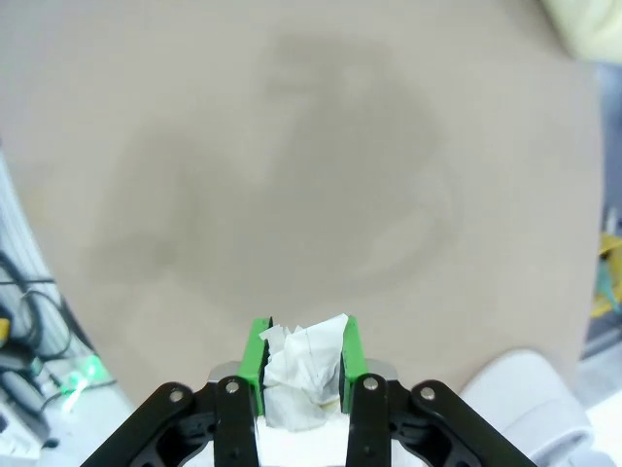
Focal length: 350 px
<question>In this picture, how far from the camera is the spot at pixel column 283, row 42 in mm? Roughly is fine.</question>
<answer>234</answer>
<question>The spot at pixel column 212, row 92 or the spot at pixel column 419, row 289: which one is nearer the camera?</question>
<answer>spot at pixel column 212, row 92</answer>
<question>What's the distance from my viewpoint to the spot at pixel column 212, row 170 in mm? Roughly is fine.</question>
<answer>273</answer>
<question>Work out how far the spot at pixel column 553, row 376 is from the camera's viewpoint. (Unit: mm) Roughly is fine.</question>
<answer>312</answer>
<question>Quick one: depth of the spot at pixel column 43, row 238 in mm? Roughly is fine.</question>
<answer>292</answer>
